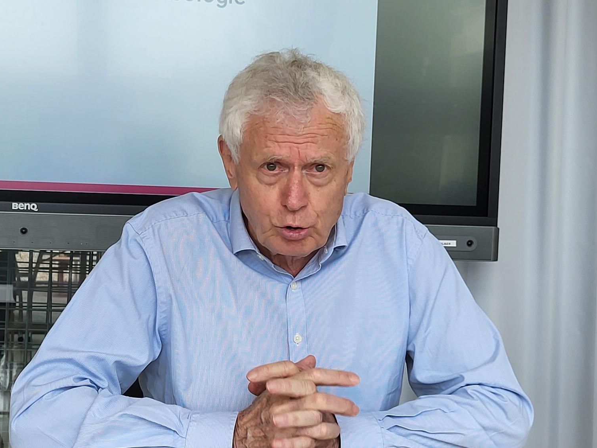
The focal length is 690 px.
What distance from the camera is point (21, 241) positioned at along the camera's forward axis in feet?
5.94

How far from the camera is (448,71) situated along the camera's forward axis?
1.99 meters

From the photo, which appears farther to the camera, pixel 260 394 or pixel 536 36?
pixel 536 36

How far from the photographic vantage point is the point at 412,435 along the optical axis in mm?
1148

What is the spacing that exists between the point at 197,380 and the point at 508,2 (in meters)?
1.56

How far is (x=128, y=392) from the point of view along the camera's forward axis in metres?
1.48

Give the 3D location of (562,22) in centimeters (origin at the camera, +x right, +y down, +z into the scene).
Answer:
(82, -62, 212)

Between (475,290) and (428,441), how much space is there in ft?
3.50

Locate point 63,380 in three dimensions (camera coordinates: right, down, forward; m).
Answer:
(-0.39, 0.26, 1.15)

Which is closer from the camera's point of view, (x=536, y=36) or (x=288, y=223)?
(x=288, y=223)

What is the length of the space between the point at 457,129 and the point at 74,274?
1.22 metres

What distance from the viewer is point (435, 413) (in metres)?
1.17

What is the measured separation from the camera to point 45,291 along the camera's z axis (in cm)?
207

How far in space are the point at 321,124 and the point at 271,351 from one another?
0.44 meters

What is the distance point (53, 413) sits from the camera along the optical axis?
1122 millimetres

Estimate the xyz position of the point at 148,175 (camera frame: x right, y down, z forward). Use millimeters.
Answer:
(-413, -134, 1890)

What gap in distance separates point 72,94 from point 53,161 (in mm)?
187

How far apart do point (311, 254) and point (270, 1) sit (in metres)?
0.87

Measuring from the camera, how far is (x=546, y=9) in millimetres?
2153

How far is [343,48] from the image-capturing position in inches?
76.5

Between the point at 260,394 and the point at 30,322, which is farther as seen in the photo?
the point at 30,322
